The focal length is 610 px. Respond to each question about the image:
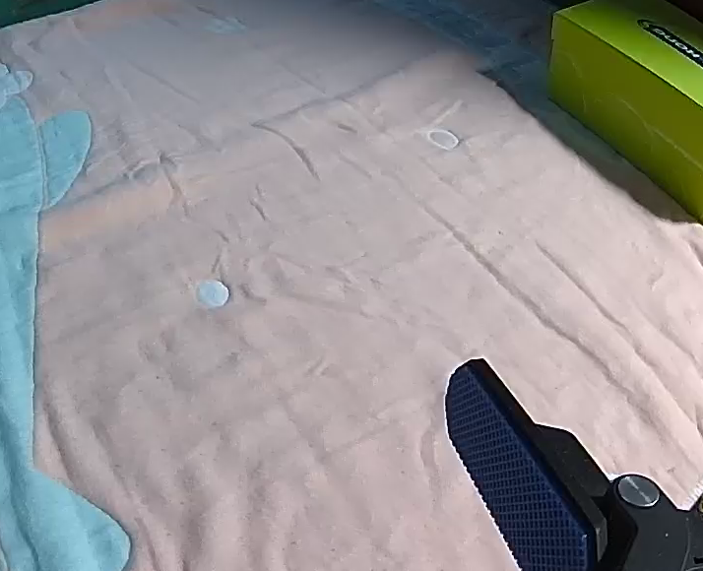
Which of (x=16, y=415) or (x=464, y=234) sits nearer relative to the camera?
(x=16, y=415)

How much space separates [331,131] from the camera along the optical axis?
0.458 m

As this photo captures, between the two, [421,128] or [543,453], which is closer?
[543,453]

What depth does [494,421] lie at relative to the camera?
0.330 feet

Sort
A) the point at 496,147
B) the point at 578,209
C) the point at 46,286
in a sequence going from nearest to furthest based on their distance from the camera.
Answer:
the point at 46,286 < the point at 578,209 < the point at 496,147

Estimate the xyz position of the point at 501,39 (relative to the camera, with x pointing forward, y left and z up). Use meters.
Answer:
(0.610, -0.175, 0.256)

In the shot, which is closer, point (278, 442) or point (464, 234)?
point (278, 442)

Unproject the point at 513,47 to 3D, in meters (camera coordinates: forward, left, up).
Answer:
(0.600, -0.184, 0.242)

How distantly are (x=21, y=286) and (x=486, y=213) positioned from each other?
30.8 centimetres

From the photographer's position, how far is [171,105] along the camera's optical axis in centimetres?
46.3

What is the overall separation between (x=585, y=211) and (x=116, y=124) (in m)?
0.368

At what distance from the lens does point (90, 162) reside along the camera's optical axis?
40.6 centimetres

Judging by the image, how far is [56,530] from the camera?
0.235 m

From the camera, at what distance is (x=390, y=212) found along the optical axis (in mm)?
405

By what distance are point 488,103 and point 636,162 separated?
5.61 inches

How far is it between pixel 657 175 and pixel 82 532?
0.472 m

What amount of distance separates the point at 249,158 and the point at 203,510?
25.8cm

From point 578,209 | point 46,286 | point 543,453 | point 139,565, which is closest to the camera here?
point 543,453

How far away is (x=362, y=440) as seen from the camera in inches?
11.46

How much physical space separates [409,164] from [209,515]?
287 millimetres

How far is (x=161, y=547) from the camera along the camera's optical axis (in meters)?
0.240

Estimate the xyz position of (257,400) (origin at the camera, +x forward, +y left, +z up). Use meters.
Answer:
(0.299, 0.045, -0.058)

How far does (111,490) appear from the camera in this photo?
10.00 inches
